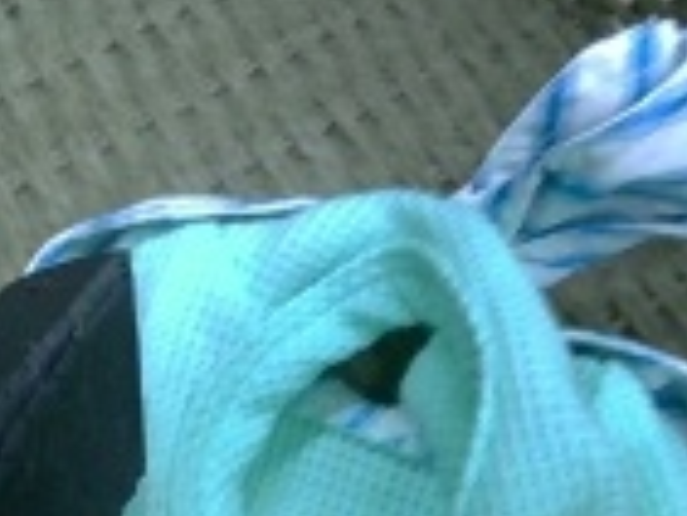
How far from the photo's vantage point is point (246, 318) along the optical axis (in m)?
0.19

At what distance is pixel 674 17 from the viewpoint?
0.20 m

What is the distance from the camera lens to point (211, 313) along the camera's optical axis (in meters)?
0.19

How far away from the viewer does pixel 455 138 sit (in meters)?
0.24

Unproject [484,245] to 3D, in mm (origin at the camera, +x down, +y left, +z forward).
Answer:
(-2, -24, 175)

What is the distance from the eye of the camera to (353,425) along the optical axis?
0.610 feet

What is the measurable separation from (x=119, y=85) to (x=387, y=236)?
100 millimetres

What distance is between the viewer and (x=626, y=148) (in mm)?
167

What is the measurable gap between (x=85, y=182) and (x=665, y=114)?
0.13 meters

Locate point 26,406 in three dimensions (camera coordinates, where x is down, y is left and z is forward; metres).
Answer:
(0.011, 0.022, 0.076)

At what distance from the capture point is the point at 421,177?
9.19 inches

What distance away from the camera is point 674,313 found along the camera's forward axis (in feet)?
0.70

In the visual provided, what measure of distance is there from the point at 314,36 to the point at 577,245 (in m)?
0.10

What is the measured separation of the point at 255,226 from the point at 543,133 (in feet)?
0.18

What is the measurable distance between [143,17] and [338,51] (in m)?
0.05

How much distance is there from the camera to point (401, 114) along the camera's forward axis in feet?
0.80

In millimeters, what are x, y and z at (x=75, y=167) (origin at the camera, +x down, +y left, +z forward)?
(-21, 60, 244)
